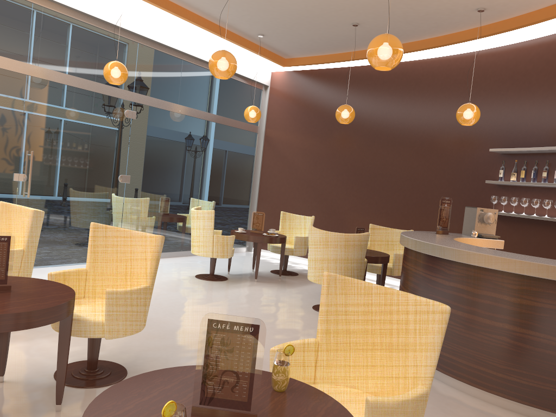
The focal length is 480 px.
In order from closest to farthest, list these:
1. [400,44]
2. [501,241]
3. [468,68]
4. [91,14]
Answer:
1. [400,44]
2. [501,241]
3. [91,14]
4. [468,68]

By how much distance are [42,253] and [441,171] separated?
6019mm

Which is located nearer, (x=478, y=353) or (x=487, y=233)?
(x=478, y=353)

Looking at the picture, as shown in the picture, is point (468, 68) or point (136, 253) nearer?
point (136, 253)

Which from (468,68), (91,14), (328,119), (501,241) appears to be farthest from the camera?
(328,119)

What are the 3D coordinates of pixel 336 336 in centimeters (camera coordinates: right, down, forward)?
(30, 66, 246)

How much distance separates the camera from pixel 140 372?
11.3 ft

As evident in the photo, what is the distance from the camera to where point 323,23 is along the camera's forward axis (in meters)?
7.40

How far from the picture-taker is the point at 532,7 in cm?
602

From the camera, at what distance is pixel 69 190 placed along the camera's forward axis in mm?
6734

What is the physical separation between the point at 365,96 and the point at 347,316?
689 centimetres

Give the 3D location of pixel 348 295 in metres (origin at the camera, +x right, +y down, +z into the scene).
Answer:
(0.36, 0.45, 2.48)

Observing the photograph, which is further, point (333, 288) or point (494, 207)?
point (494, 207)

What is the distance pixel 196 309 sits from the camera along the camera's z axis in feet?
17.3

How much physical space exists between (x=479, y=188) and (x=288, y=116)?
4.15 metres

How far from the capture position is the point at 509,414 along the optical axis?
11.2 feet

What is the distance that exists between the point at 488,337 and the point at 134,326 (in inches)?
100

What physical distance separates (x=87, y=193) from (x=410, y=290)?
483cm

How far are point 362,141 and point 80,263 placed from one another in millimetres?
5150

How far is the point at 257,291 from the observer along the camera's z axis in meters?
6.51

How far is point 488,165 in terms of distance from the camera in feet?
23.0

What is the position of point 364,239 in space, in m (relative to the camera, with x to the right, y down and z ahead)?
(1.00, 0.36, 5.55)

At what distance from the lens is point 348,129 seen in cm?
894
